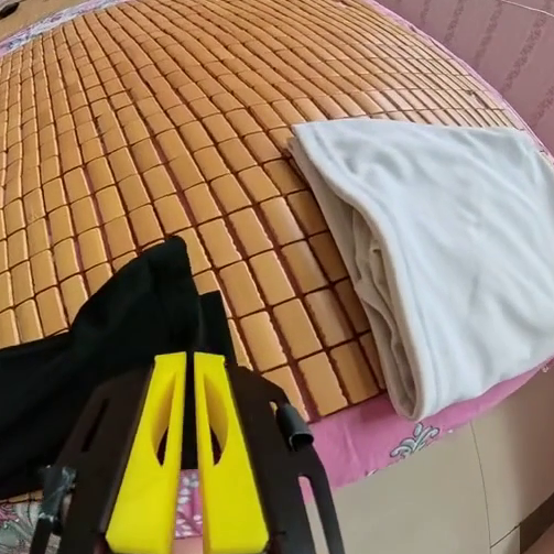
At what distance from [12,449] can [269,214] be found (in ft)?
0.871

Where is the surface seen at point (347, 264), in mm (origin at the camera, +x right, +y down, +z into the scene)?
(50, -10, 222)

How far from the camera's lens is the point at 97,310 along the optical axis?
186 mm

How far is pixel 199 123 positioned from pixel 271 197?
0.373ft

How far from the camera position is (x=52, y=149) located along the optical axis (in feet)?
0.875

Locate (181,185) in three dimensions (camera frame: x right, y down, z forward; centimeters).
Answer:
(-7.5, -7.9, 24.8)

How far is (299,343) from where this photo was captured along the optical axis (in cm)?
20.2

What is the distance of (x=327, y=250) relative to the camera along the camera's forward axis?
0.763ft

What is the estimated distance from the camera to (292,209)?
0.244m

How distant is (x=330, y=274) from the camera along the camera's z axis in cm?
22.5

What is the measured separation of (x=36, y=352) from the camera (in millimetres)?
172

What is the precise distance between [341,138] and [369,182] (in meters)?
0.050

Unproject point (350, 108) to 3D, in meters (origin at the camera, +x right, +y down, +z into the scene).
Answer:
(0.086, -0.180, 0.317)

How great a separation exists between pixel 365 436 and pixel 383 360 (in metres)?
0.053

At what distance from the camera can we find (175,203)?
24.0 cm

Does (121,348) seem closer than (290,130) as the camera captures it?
Yes

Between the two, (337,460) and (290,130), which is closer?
(337,460)

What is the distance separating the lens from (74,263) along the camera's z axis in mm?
210

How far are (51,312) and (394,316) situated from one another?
24.3 cm

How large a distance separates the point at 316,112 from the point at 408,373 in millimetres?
255

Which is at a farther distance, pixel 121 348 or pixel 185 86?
pixel 185 86
